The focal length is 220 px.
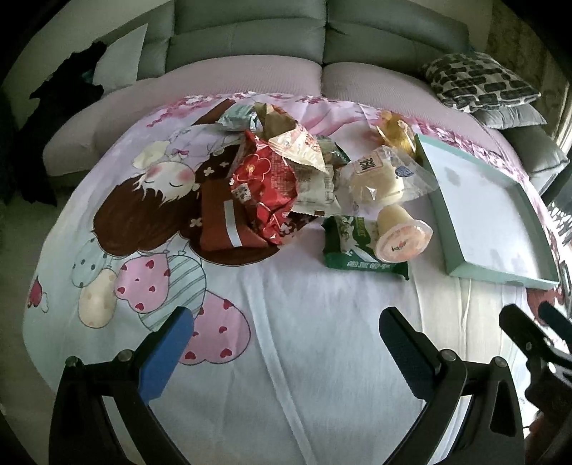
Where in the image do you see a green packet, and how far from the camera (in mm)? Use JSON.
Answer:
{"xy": [358, 250], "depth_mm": 165}

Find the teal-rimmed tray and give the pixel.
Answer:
(499, 276)

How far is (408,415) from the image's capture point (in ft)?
0.372

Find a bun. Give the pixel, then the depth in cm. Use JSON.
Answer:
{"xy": [382, 179], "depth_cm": 18.1}

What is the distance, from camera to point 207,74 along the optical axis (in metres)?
0.523

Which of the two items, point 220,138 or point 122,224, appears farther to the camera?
point 220,138

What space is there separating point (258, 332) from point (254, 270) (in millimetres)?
52

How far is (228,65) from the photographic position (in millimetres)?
563

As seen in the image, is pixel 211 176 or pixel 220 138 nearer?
pixel 211 176

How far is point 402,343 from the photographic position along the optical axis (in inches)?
3.14

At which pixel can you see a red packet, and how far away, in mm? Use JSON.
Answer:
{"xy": [266, 181], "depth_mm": 158}

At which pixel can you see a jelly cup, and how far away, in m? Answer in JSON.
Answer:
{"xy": [403, 235], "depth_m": 0.144}

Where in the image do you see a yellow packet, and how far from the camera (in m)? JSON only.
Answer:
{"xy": [395, 132], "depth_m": 0.242}

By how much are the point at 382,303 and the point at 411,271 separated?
0.153 ft

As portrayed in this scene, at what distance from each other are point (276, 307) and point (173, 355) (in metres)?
0.096

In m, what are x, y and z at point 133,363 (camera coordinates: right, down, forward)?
(-0.055, 0.043, 0.057)

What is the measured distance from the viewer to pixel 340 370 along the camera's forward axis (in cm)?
14.0

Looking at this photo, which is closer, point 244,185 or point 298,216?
point 244,185

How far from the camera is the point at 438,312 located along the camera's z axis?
0.158 m

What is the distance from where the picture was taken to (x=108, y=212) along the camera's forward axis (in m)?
0.205

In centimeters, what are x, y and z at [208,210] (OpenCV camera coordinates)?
(-6.8, -3.2, 18.6)

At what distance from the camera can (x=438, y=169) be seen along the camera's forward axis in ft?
0.862

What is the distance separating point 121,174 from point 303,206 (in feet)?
0.875
